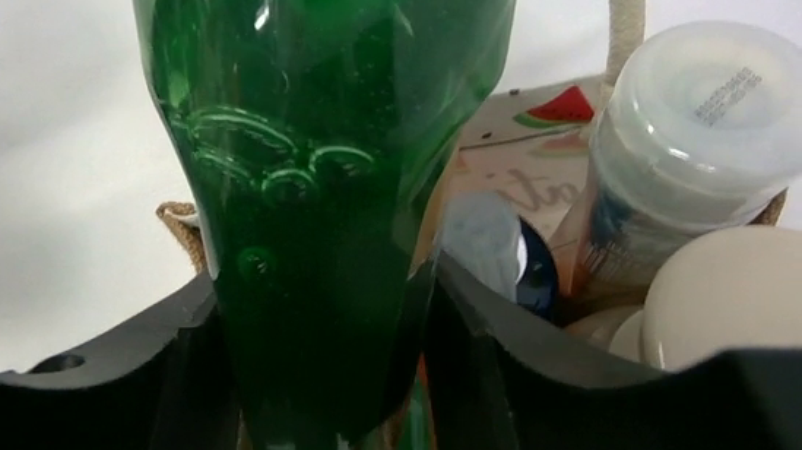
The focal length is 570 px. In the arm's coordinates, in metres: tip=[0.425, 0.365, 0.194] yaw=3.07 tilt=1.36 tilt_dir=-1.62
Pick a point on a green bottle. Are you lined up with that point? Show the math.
Green bottle: at (323, 0)
Going straight down, the gripper lands at: (333, 256)
Gap right in the picture ≈ 0.012 m
Gap up in the picture ≈ -0.002 m
Picture right, in the arm's axes = (cos(yaw), sin(yaw)) = (cos(3.07), sin(3.07)) = (-0.997, 0.072)
Picture up, in the arm's axes = (-sin(yaw), cos(yaw)) = (-0.072, -0.997)
Move = gap right × picture right + gap up × picture up = 0.012 × (-0.997, 0.072) + (-0.002) × (-0.072, -0.997) = (-0.012, 0.003) m
New position = tip + move = (0.425, 0.365) + (-0.012, 0.003) = (0.413, 0.368) m
Length of the move = √((-0.012)² + 0.003²) = 0.012 m
Lined up (within 0.02 m)? 0.012 < 0.02, so yes
